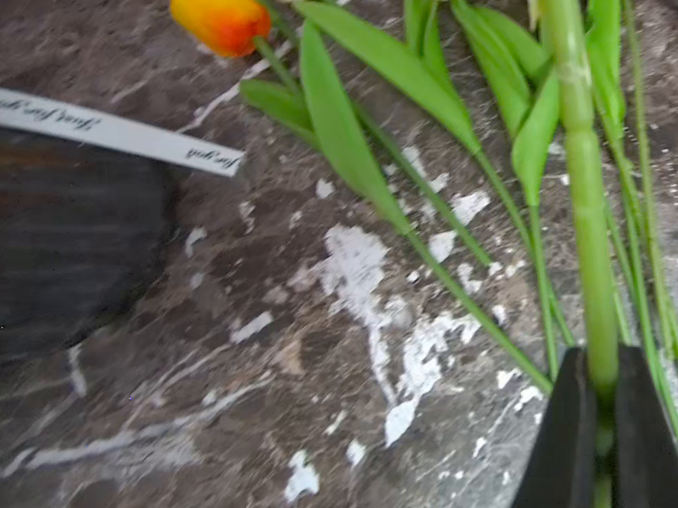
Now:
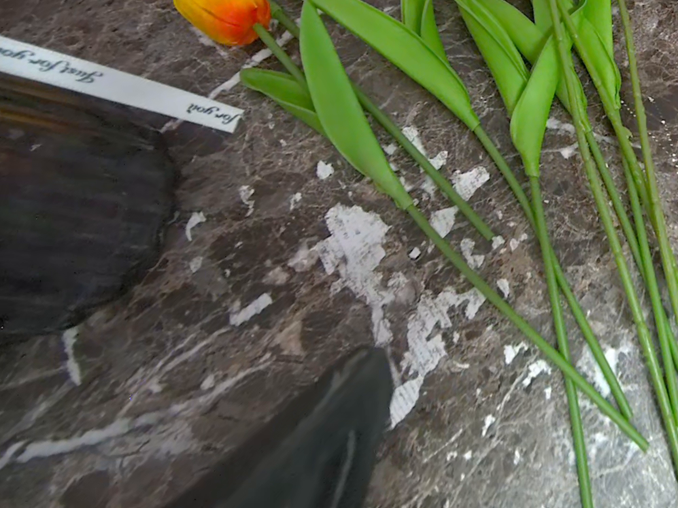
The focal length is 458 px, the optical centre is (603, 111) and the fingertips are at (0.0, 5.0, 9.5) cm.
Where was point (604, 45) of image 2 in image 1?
[611, 71]
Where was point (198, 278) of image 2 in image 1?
[199, 294]
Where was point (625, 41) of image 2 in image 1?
[632, 64]
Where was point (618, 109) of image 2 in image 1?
[620, 137]
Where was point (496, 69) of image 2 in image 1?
[499, 93]
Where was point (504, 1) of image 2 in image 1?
[510, 18]
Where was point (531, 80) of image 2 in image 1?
[534, 108]
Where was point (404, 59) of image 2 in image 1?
[405, 81]
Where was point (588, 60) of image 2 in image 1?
[594, 87]
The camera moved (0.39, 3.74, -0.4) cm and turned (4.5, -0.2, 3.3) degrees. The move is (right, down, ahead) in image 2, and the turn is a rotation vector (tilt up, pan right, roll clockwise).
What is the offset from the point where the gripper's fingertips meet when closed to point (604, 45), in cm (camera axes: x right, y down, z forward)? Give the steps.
Same point in image 1: (611, 71)
Lens distortion: small
Without the rotation = (611, 71) rotated by (-4.5, 0.2, -3.3) degrees = (611, 107)
Shift in y = 107 - 45 = 62 px
Pixels from centre = 107 - 111 = -4 px
Depth = (focal length × move down - pixels from centre × move ahead) / shift = (458 × 3.74 - (-4) × (-0.4)) / 62 = (1712.92 - 1.6) / 62 = 1711.32 / 62 = 27.6 cm
Right of the camera ≈ 0.1 cm
Down from the camera ≈ -3.7 cm
Offset = (right, down, depth) - fingertips = (0.1, -3.7, 27.6) - (0.0, 5.0, 9.5) = (0.1, -8.7, 18.1) cm
Between the fingers? no
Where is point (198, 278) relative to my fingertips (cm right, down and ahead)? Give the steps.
Same point in image 1: (199, 294)
Lens distortion: small
Without the rotation = (199, 294) rotated by (-4.5, 0.2, -3.3) degrees = (199, 361)
Shift in y = 361 - 278 = 83 px
Pixels from centre = 361 - 111 = 250 px
Depth = (focal length × move down - pixels from centre × move ahead) / shift = (458 × 3.74 - 250 × (-0.4)) / 83 = (1712.92 - (-100)) / 83 = 1812.92 / 83 = 21.8 cm
Right of the camera ≈ -19.3 cm
Down from the camera ≈ 7.5 cm
Offset = (right, down, depth) - fingertips = (-19.3, 7.5, 21.8) - (0.0, 5.0, 9.5) = (-19.3, 2.5, 12.3) cm
Between the fingers? no
